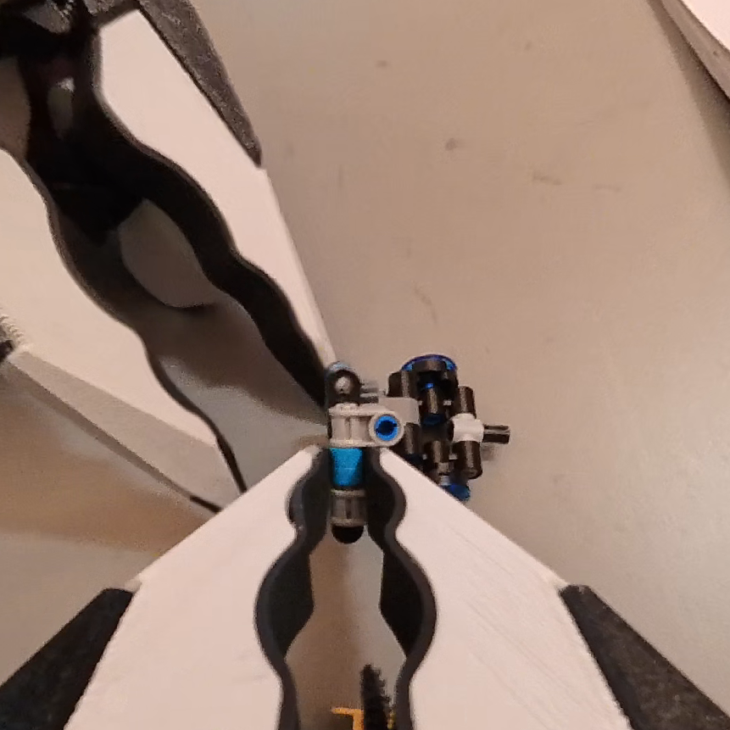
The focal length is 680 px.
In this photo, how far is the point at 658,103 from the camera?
230 mm

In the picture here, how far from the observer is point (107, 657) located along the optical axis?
0.253 feet

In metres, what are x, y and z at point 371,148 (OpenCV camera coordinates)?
(0.002, -0.065, 0.239)

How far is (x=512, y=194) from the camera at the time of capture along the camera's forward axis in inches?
8.79

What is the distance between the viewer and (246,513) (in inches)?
4.25

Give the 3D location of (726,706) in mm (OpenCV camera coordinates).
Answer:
(86, 81, 149)

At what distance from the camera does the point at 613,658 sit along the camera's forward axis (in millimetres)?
78

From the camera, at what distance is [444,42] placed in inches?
9.96

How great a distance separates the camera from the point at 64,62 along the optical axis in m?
0.17

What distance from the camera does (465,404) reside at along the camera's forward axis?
0.18m

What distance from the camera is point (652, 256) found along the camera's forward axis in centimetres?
20.7

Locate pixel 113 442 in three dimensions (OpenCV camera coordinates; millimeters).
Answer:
(-56, 18, 152)
